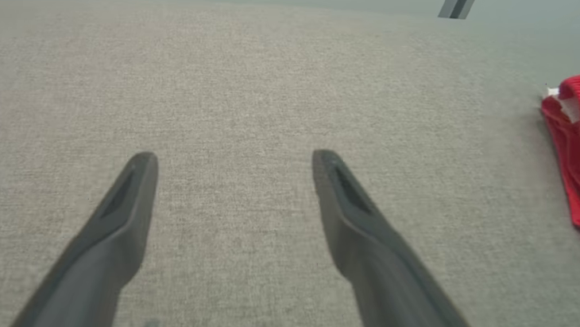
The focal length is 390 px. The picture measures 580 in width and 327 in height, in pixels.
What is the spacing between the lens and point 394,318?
2.68 inches

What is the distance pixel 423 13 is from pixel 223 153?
69.2 cm

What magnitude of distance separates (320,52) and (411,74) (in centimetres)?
7.3

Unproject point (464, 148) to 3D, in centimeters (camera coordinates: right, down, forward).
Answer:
(10.9, -1.0, 26.3)

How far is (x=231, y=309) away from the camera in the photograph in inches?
6.64

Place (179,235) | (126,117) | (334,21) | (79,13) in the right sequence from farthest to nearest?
(334,21), (79,13), (126,117), (179,235)

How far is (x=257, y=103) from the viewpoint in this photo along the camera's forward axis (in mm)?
255

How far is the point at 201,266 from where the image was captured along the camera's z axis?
176 millimetres

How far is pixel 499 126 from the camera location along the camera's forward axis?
0.292 meters

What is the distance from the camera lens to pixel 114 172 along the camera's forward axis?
0.643ft

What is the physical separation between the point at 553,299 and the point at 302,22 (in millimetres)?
276

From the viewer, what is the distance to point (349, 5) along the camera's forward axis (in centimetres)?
71.6

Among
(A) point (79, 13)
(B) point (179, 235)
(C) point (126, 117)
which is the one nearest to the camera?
(B) point (179, 235)

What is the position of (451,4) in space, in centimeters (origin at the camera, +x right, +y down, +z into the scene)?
(31.8, -31.3, 77.9)

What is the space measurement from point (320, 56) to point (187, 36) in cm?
11.1

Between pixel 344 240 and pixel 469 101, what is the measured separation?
0.856ft

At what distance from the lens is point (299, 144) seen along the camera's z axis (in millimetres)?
236

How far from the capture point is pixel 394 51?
1.148 feet

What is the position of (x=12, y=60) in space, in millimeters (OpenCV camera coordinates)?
(-192, -69, 244)

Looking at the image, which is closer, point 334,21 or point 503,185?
point 503,185

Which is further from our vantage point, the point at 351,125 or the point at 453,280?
the point at 351,125

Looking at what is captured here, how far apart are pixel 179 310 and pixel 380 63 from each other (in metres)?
0.246

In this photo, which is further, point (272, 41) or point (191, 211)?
point (272, 41)
